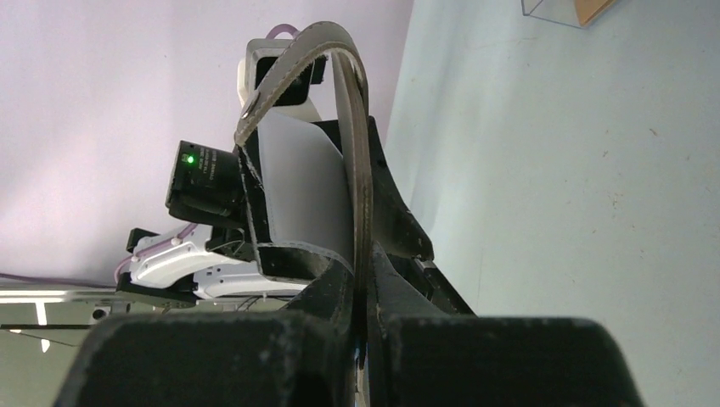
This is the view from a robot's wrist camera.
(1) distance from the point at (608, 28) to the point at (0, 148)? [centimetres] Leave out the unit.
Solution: 96.7
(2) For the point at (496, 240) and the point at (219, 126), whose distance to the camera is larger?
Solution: point at (219, 126)
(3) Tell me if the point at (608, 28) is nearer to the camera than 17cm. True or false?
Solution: false
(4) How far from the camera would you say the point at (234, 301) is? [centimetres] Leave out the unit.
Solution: 59.5
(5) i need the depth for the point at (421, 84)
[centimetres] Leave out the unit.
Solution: 64.0
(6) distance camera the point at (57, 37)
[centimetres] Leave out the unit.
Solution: 64.1
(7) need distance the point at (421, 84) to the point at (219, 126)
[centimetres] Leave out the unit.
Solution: 42.1
